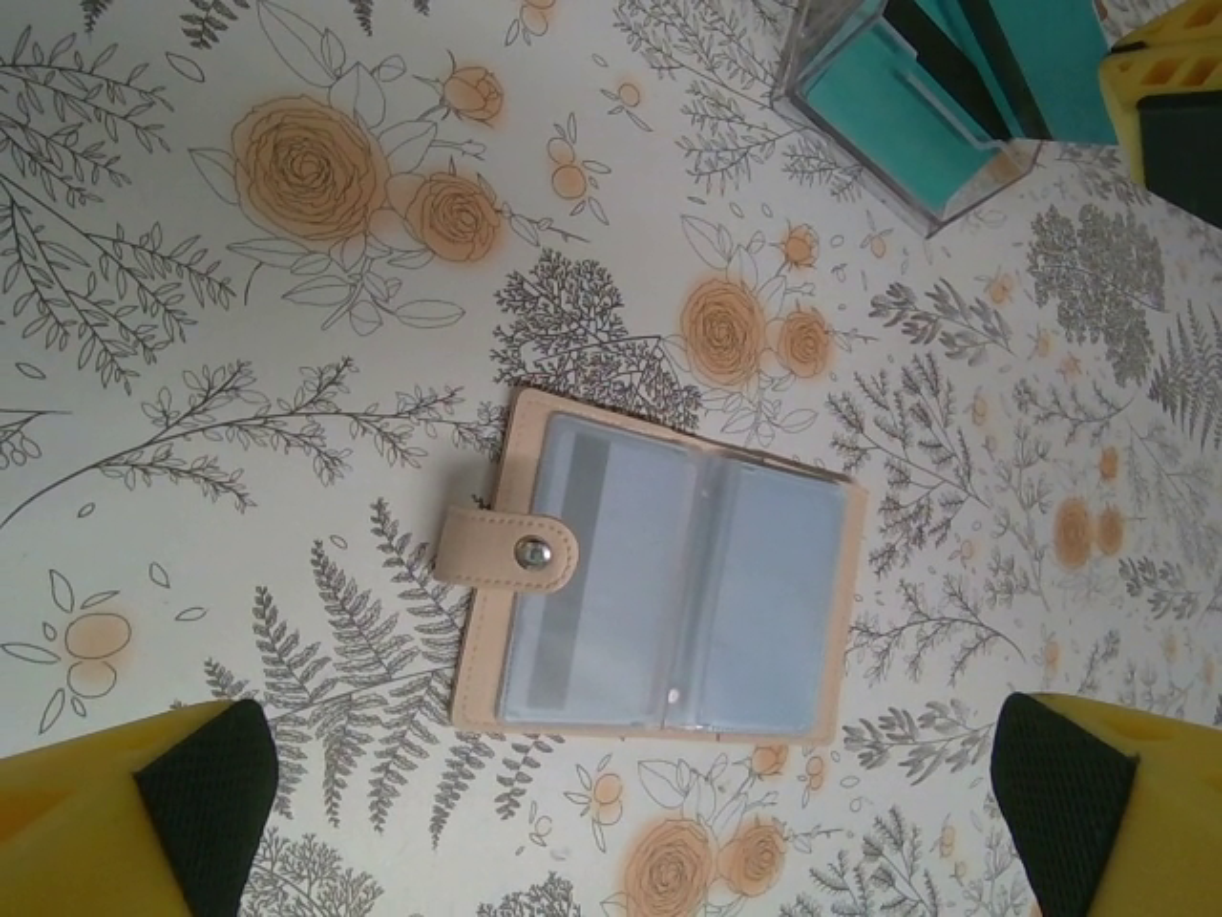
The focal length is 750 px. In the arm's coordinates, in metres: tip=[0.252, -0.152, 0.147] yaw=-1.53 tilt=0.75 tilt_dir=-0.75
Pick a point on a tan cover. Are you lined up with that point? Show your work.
Tan cover: at (485, 648)
Where the gripper would land if lowered vertically: (364, 606)
Error right in the image ~ 0.034 m
Error up in the image ~ -0.015 m
Image right, in the arm's axes = (cos(yaw), sin(yaw)) = (cos(-1.53), sin(-1.53)) = (0.041, -0.999)
Image up, in the arm's axes = (-sin(yaw), cos(yaw)) = (0.999, 0.041)
Move = error right * image right + error up * image up = 0.034 * (0.041, -0.999) + (-0.015) * (0.999, 0.041) = (-0.014, -0.035) m
Goal = tip + move = (0.252, -0.152) + (-0.014, -0.035) = (0.238, -0.187) m
Distance to move = sqrt((-0.014)**2 + (-0.035)**2) = 0.038 m
Lined up (within 0.02 m)? 0.038 >= 0.02, so no
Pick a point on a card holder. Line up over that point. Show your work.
Card holder: at (684, 610)
Where the gripper would land if lowered vertically: (364, 606)
Error right in the image ~ 0.102 m
Error up in the image ~ -0.009 m
Image right, in the arm's axes = (cos(yaw), sin(yaw)) = (cos(-1.53), sin(-1.53)) = (0.041, -0.999)
Image up, in the arm's axes = (-sin(yaw), cos(yaw)) = (0.999, 0.041)
Move = error right * image right + error up * image up = 0.102 * (0.041, -0.999) + (-0.009) * (0.999, 0.041) = (-0.005, -0.102) m
Goal = tip + move = (0.252, -0.152) + (-0.005, -0.102) = (0.247, -0.254) m
Distance to move = sqrt((-0.005)**2 + (-0.102)**2) = 0.102 m
Lined up before the move (within 0.02 m)? 0.102 >= 0.02, so no
